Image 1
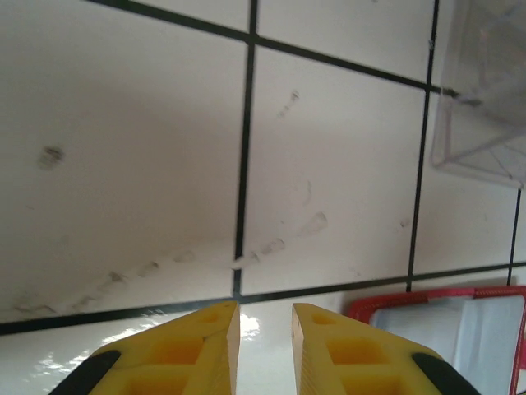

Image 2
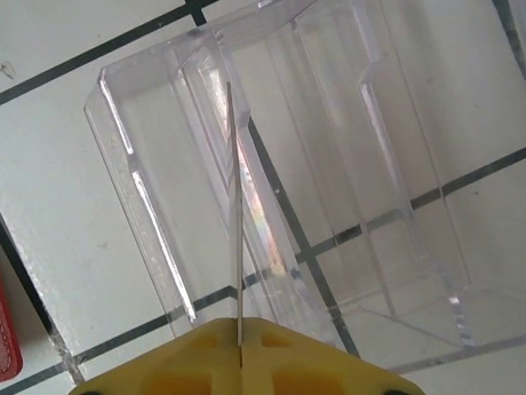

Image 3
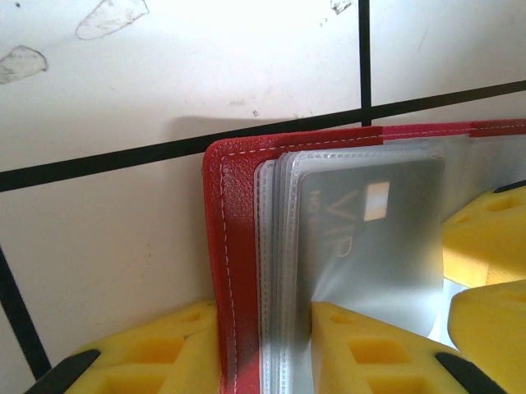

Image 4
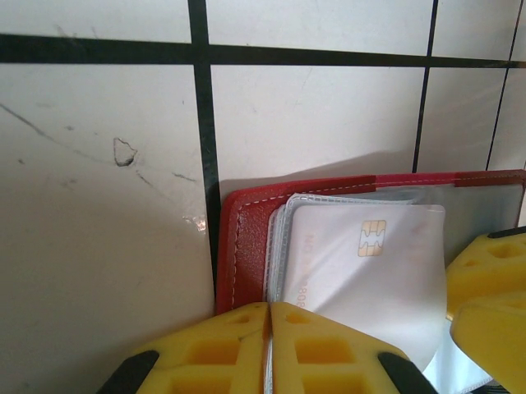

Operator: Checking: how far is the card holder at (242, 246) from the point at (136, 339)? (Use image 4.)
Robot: about 3.2 cm
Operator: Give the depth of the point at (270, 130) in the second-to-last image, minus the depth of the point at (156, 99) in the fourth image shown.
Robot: 2.4 cm
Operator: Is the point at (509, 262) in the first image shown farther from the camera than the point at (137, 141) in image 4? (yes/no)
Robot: yes
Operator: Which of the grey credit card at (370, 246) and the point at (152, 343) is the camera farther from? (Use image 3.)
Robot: the grey credit card at (370, 246)
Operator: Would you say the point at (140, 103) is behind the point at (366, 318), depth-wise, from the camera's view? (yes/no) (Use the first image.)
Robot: no
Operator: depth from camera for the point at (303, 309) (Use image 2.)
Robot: about 17.6 cm
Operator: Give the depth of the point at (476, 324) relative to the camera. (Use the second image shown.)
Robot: about 18.4 cm
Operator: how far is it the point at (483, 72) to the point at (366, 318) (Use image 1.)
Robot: about 15.2 cm
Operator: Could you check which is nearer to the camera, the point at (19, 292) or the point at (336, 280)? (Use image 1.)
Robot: the point at (19, 292)
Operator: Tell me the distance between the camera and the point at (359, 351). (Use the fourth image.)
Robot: about 6.3 cm
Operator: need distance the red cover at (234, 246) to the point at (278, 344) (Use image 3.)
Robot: about 3.4 cm
